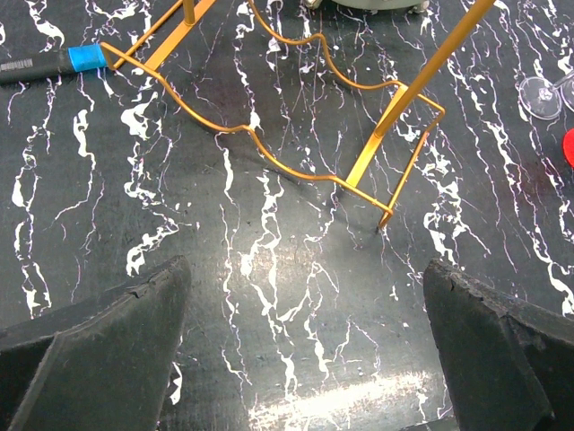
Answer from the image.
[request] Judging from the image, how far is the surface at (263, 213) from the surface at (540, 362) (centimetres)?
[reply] Approximately 35 cm.
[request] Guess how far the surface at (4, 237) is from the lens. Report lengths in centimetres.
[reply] Approximately 37 cm.
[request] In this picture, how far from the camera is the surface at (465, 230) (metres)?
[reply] Approximately 0.45 m.
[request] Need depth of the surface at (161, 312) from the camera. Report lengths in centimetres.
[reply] Approximately 12 cm.
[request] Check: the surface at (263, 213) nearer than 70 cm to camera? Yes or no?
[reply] Yes.
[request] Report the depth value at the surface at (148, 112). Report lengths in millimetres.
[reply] Approximately 426 mm.
